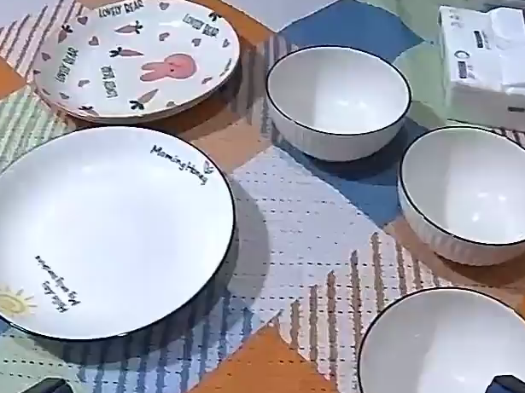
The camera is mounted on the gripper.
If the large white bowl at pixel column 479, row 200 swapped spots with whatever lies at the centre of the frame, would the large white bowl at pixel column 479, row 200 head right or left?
left

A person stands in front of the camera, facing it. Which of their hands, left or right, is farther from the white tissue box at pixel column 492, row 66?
right

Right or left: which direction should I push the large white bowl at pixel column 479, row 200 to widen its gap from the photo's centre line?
right

